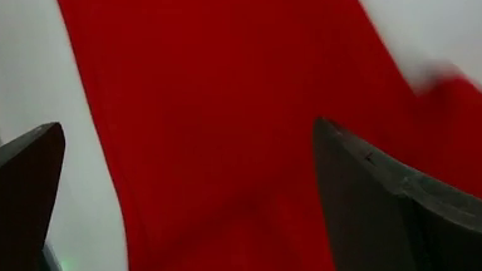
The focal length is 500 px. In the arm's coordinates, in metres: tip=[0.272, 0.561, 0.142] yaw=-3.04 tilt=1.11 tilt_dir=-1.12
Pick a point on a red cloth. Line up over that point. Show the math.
Red cloth: pixel (202, 14)
Spot straight below the gripper: (318, 129)
Error right in the picture ≈ -0.062 m
Error up in the picture ≈ 0.064 m
Picture right, in the arm's axes = (cos(yaw), sin(yaw)) = (cos(-3.04), sin(-3.04)) = (-0.995, -0.101)
Picture up, in the arm's axes = (-sin(yaw), cos(yaw)) = (0.101, -0.995)
Move = error right × picture right + error up × picture up = -0.062 × (-0.995, -0.101) + 0.064 × (0.101, -0.995) = (0.068, -0.057) m
Goal = tip + move = (0.272, 0.561) + (0.068, -0.057) = (0.340, 0.504) m
Distance to move = √(0.068² + (-0.057)²) = 0.089 m
Lined up before the move (within 0.02 m)? 0.089 ≥ 0.02, so no
